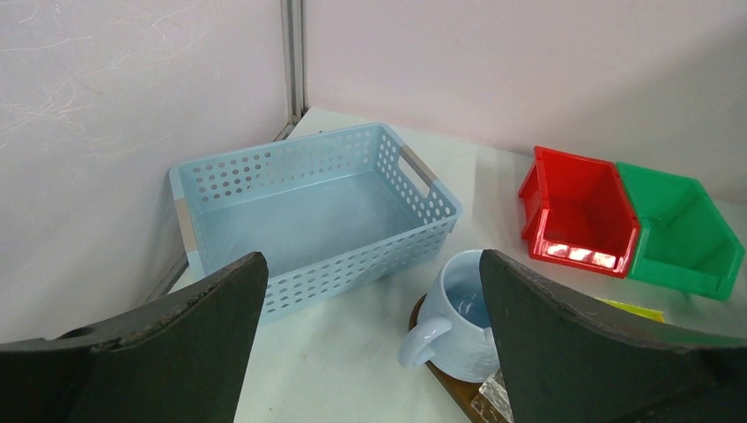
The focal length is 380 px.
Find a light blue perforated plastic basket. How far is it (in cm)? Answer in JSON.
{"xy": [312, 200], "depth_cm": 55.1}
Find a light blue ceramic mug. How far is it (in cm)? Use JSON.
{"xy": [449, 339], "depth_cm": 32.8}
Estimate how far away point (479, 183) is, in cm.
62.4
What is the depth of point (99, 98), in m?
0.34
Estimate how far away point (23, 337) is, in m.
0.32
